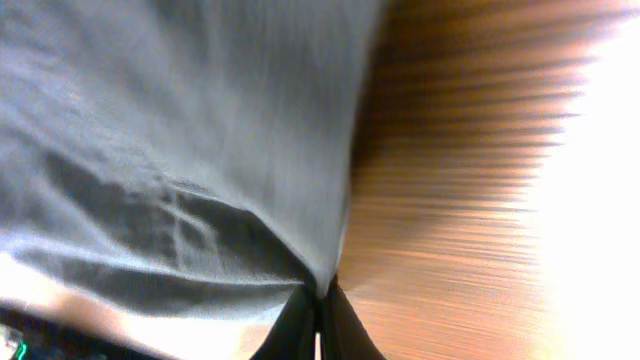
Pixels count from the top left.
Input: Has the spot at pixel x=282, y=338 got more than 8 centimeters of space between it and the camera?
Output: No
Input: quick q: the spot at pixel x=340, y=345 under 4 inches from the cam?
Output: Yes
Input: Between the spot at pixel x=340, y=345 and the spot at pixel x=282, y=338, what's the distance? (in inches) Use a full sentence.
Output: The vector from the spot at pixel x=340, y=345 to the spot at pixel x=282, y=338 has a length of 0.4 inches.
